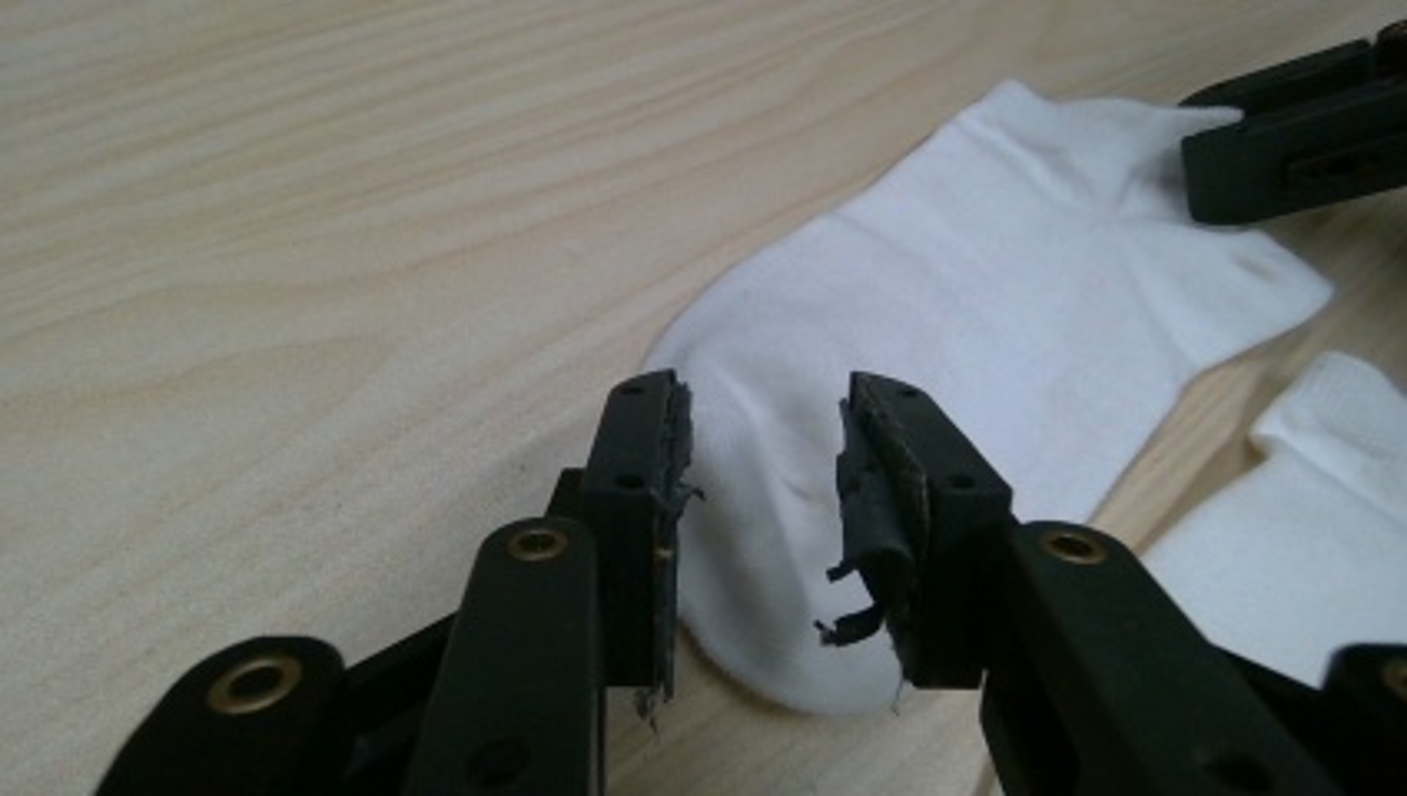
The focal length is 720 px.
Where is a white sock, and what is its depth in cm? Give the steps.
Pixel: (1013, 280)
Edges: (821, 218), (1090, 512)
Span in the image = √((1090 - 821)² + (512 - 218)²) = 398 px
Actual span ≈ 8.2 cm
Distance = focal length · actual span / span in the image = 720 · 8.2 / 398 = 14.8 cm
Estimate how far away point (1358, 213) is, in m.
0.210
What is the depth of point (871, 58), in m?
0.198
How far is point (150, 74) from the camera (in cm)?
14.5
